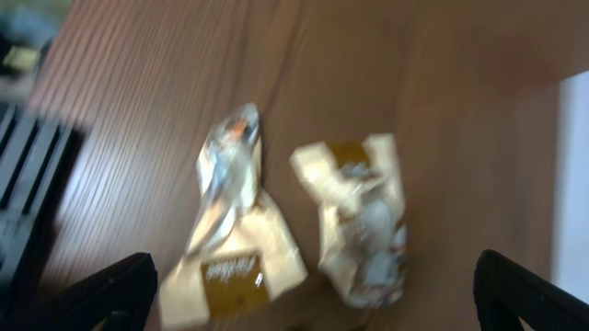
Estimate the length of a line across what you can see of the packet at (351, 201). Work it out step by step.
True span ~ 21.2 cm
Opposite edges: (341, 143), (369, 306)
Span in the image = sqrt((369 - 341)**2 + (306 - 143)**2) = 165 px
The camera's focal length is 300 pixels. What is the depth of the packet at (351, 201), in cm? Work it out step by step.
Distance = focal length * true span / span in the image = 300 * 21.2 / 165 = 38.5 cm
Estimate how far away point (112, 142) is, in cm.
33.9
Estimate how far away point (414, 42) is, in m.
0.47
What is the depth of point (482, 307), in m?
0.09
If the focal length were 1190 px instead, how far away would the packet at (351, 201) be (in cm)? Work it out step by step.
Distance = focal length * true span / span in the image = 1190 * 21.2 / 165 = 152.9 cm
